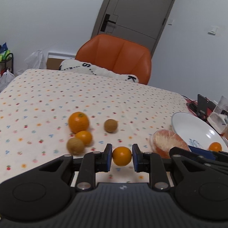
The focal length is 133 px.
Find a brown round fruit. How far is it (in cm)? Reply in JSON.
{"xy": [75, 146], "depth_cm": 17.7}
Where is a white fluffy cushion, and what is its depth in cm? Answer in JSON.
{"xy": [95, 70], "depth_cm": 70.8}
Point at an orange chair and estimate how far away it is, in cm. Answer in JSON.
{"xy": [117, 55], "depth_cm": 78.8}
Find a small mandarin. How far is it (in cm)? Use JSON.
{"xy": [122, 156], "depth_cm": 14.0}
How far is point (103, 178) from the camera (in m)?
0.171
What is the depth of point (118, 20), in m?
1.314
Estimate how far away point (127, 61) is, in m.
0.777
